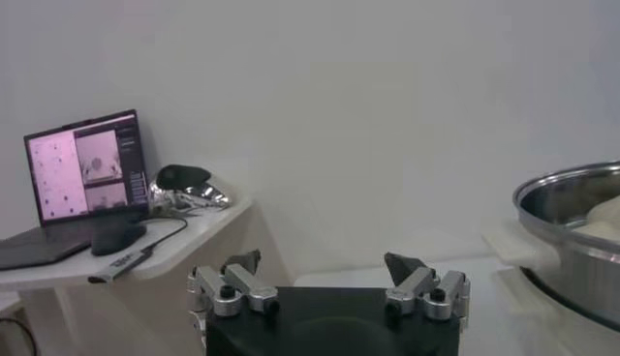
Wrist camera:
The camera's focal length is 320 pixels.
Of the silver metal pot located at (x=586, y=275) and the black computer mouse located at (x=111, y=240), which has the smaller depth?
the silver metal pot

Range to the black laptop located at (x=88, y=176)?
around 0.776 meters

